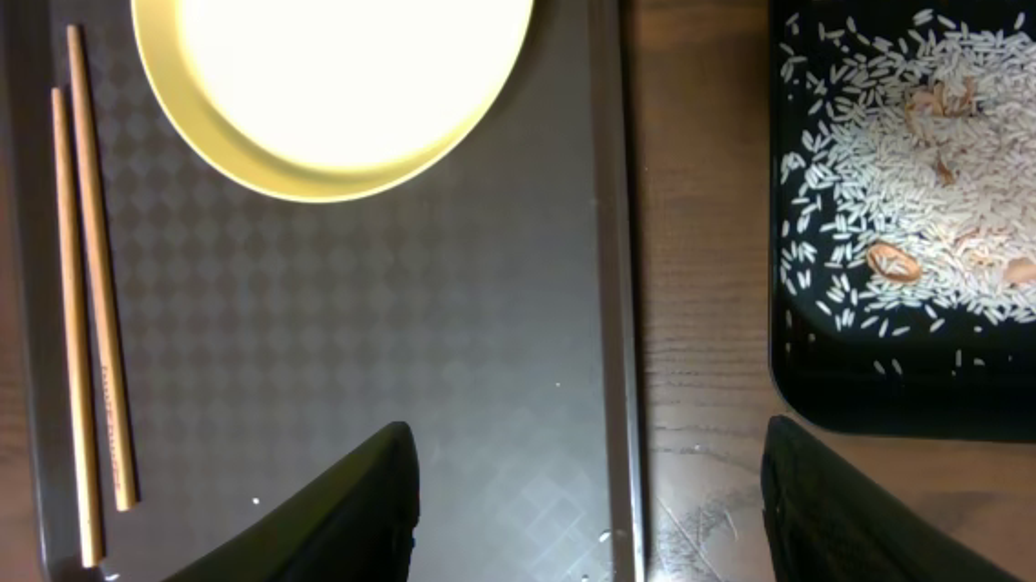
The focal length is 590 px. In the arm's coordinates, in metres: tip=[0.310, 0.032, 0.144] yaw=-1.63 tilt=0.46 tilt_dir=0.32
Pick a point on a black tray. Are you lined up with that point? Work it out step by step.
Black tray: at (1004, 400)
Going straight down, the gripper lands at: (645, 336)
Offset right in the picture ≈ 0.132 m
Offset up in the picture ≈ -0.019 m
Picture right, in the arm's axes = (cos(yaw), sin(yaw)) = (cos(-1.63), sin(-1.63)) = (-0.059, -0.998)
Picture up, in the arm's axes = (-sin(yaw), cos(yaw)) = (0.998, -0.059)
Move = offset right * picture right + offset up * picture up = 0.132 * (-0.059, -0.998) + (-0.019) * (0.998, -0.059) = (-0.027, -0.131) m
New position = tip + move = (0.310, 0.032) + (-0.027, -0.131) = (0.283, -0.099) m
Distance to move = sqrt((-0.027)^2 + (-0.131)^2) = 0.134 m
Lined up (within 0.02 m)? 0.134 >= 0.02, so no
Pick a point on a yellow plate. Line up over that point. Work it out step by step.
Yellow plate: at (331, 39)
Going straight down, the gripper lands at: (645, 336)
Offset right in the picture ≈ -0.140 m
Offset up in the picture ≈ 0.130 m
Picture right, in the arm's axes = (cos(yaw), sin(yaw)) = (cos(-1.63), sin(-1.63)) = (-0.059, -0.998)
Picture up, in the arm's axes = (-sin(yaw), cos(yaw)) = (0.998, -0.059)
Move = offset right * picture right + offset up * picture up = -0.140 * (-0.059, -0.998) + 0.130 * (0.998, -0.059) = (0.138, 0.132) m
New position = tip + move = (0.310, 0.032) + (0.138, 0.132) = (0.448, 0.164) m
Distance to move = sqrt(0.138^2 + 0.132^2) = 0.191 m
Lined up to begin with (within 0.02 m)? 0.191 >= 0.02, so no
